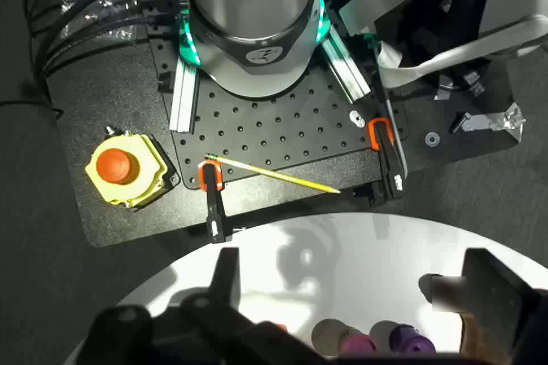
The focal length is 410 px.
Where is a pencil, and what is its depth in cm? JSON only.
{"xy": [277, 175], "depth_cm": 53.5}
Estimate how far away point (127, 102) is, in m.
0.55
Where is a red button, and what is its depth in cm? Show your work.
Position in the image: (123, 169)
Edges: (95, 165), (133, 167)
Apparent size = sqrt((133 - 95)**2 + (167 - 165)**2) = 38 px
True size ~ 4.1 cm
Distance = focal length * true size / apparent size = 410 * 4.1 / 38 = 44.2 cm
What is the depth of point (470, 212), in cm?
131.3
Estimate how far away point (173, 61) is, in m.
0.55
